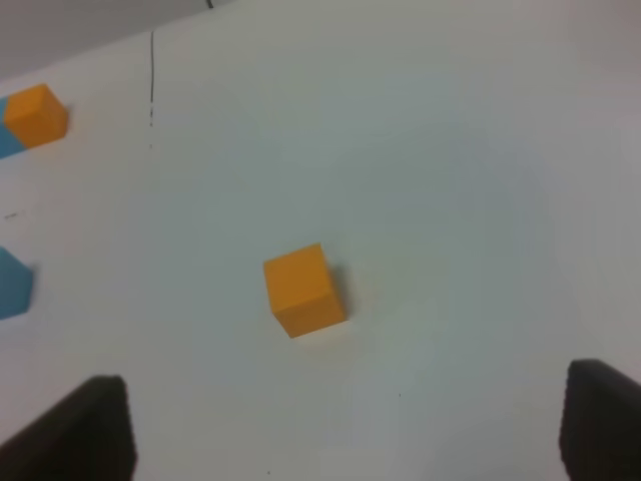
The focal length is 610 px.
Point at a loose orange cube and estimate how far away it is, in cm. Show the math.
Location: (302, 291)
Edge pixels: (289, 254), (316, 330)
Size in the image = √((316 − 289)² + (330 − 254)²) = 81 px
Real size ≈ 5.5 cm
Depth = focal length × real size / size in the image = 610 × 5.5 / 81 = 41.4 cm
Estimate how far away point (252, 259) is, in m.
0.463
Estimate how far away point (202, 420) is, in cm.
38.9
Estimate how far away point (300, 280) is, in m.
0.382
